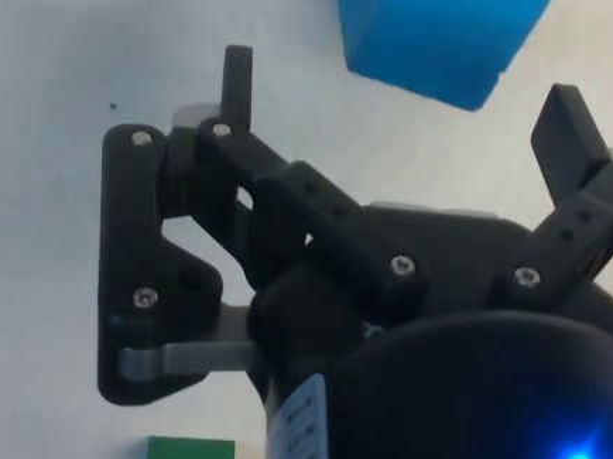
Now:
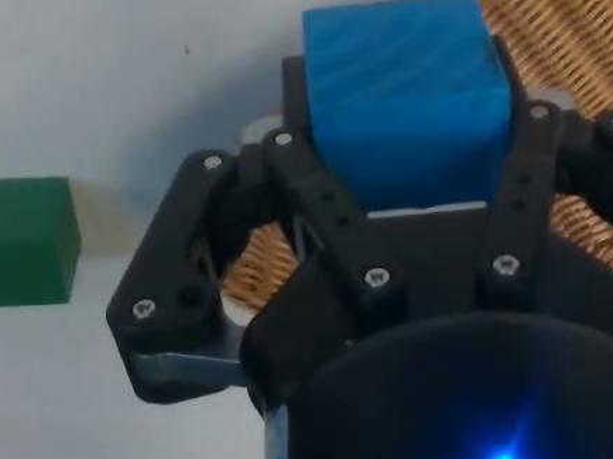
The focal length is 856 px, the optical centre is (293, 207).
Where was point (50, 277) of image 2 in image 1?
out of view
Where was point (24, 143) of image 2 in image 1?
[208, 413]
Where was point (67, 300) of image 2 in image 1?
out of view
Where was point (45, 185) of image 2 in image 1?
[217, 448]
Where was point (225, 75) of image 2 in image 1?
hidden
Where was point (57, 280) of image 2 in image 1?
out of view
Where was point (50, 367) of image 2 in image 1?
out of view
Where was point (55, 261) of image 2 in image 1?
out of view
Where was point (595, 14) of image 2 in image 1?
out of view
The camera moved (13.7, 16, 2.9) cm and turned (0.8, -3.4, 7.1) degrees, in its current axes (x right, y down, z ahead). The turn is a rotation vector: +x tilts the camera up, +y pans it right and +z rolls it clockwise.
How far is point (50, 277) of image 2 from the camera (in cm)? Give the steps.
In image 1: out of view, so can't triangulate
Estimated depth ≈ 44.8 cm
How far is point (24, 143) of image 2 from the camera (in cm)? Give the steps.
In image 1: (208, 413)
Lens distortion: small
With the camera's turn undone = (208, 413) rotated by (-0.8, 3.4, -7.1) degrees = (286, 431)
Disparity in y = 431 - 143 = 288 px
Pixels from centre = 431 - 207 = 224 px
Depth = (focal length * move down - pixels from centre * move ahead) / disparity = (856 * 16 - 224 * 2.9) / 288 = (13696 - 649.6) / 288 = 13046.4 / 288 = 45.3 cm
